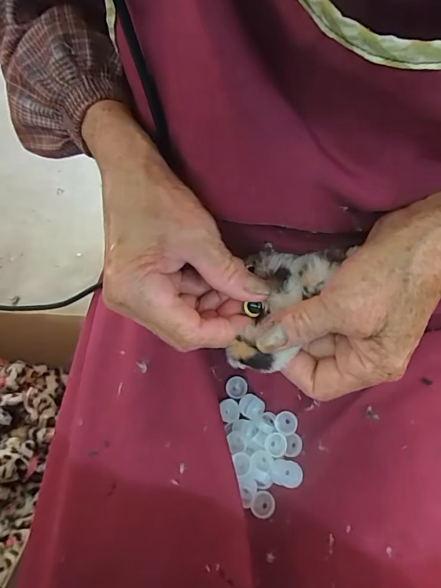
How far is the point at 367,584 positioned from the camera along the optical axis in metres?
0.238

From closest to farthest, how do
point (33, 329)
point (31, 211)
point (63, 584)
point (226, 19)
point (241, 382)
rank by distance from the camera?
1. point (226, 19)
2. point (63, 584)
3. point (241, 382)
4. point (33, 329)
5. point (31, 211)

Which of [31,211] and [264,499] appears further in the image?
[31,211]

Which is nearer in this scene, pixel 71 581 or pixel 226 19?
pixel 226 19

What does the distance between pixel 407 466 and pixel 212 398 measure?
132mm

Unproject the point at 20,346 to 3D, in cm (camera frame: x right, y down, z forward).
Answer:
(-42.3, 10.8, 91.3)

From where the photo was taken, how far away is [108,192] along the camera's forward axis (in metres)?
0.237

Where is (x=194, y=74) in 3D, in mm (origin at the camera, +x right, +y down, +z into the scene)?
(-12, -105, 186)

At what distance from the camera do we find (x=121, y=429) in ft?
0.979

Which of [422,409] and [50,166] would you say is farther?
[50,166]

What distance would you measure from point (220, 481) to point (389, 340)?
0.150 meters

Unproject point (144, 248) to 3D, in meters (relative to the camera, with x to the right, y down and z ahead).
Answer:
(-0.039, -0.024, 0.216)

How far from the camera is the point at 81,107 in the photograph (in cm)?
26.0

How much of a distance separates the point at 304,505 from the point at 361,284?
0.559ft

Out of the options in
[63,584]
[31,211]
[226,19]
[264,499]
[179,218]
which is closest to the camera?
[226,19]

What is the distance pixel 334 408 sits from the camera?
0.290m

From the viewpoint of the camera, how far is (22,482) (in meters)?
0.769

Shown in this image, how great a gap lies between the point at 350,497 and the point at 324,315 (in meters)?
0.132

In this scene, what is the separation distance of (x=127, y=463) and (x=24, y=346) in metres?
0.719

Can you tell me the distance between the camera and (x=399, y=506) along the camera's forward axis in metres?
0.244

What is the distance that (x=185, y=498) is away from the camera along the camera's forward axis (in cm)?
27.8

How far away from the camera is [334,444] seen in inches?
11.02

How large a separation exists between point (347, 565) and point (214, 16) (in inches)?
11.55
